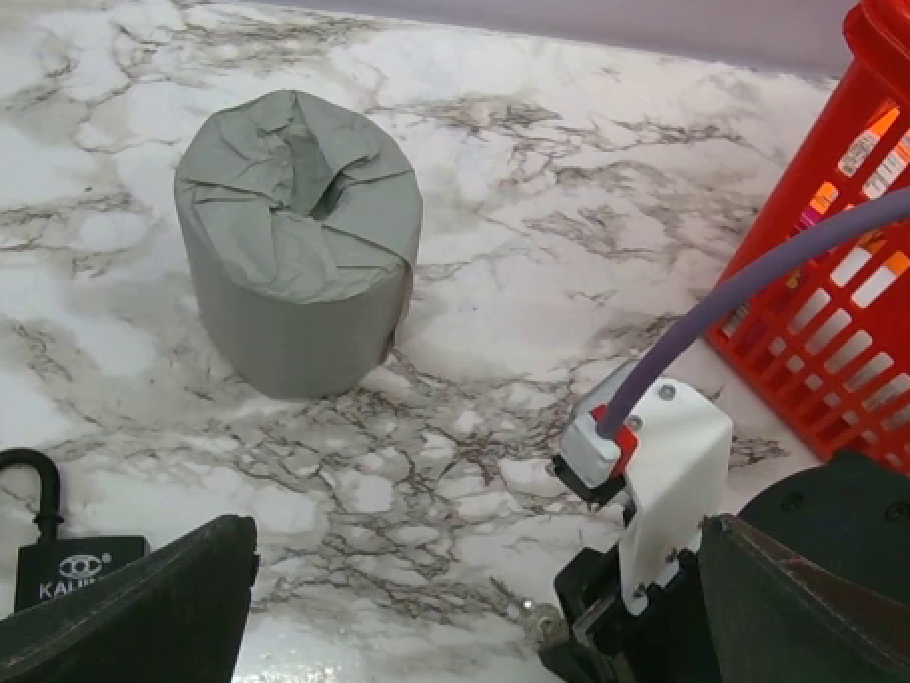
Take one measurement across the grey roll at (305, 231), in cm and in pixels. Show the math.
True size: about 14.8 cm
Endpoints: (274, 92), (341, 392)
Size in the image = sqrt((341 - 274)^2 + (392 - 92)^2) = 307 px
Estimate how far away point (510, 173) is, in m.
0.519
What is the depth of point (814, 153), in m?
0.349
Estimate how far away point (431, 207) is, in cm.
49.4
